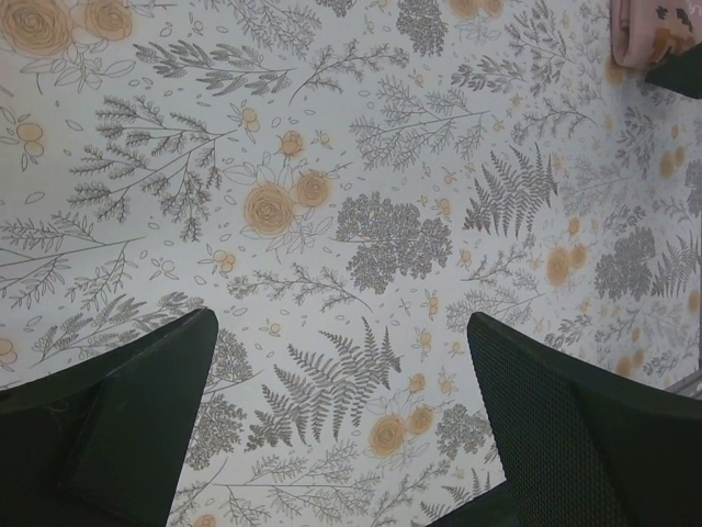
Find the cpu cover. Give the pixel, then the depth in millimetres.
Not in view
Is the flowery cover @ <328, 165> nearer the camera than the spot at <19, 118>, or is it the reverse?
spot at <19, 118>
